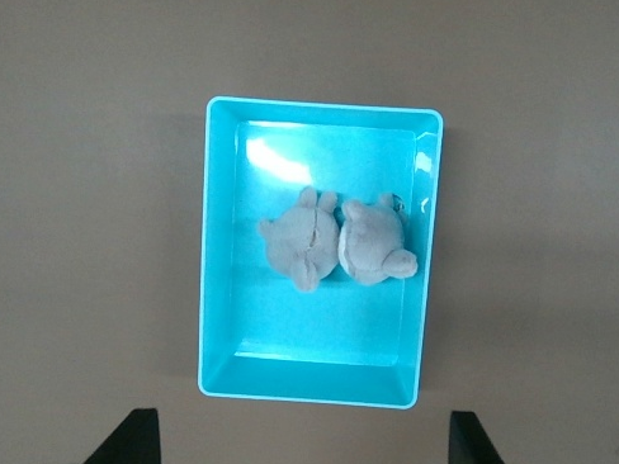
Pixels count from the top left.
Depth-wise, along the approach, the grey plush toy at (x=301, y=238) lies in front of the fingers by 389 mm.
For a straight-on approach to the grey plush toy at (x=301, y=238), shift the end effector 28 mm to the left and 45 mm up.
